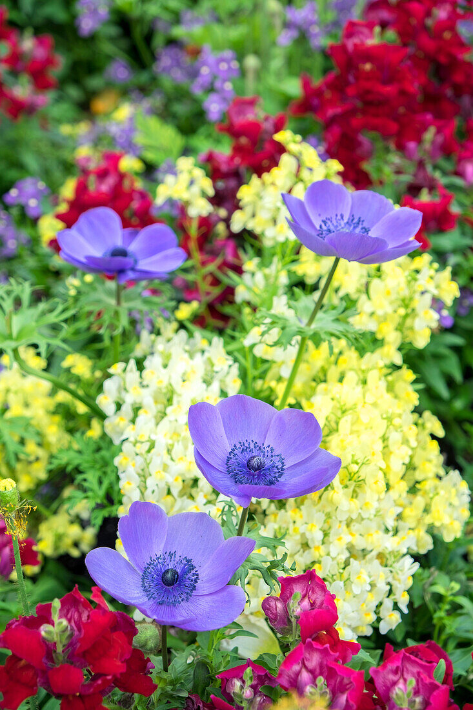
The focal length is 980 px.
(1) Depth to the green flower stem near (306, 337), please.
Solution: 51 cm
